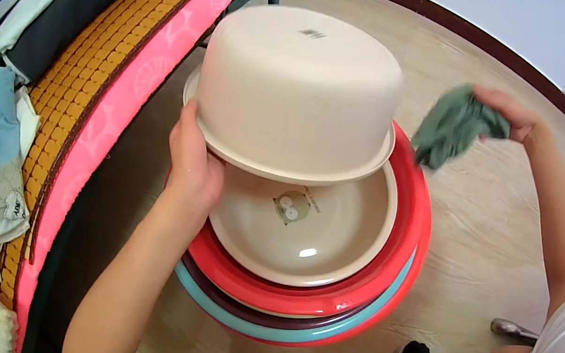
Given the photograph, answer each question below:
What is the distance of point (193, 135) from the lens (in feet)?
1.031

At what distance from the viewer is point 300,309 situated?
367 mm

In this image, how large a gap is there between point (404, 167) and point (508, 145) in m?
0.712

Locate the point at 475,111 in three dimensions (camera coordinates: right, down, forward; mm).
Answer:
(291, -110, 360)

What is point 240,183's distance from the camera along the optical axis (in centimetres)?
61.0

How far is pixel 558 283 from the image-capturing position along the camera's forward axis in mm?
226

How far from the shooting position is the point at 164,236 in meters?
0.275

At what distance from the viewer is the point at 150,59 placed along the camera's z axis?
1.124 ft

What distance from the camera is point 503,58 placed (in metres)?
0.973

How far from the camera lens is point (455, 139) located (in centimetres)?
38.5

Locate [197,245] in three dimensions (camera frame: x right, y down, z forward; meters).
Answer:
(-0.136, 0.104, 0.425)

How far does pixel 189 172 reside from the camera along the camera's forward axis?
29.7 centimetres

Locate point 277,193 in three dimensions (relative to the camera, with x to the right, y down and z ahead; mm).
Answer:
(-11, 36, 606)

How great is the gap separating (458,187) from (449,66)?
0.561 meters
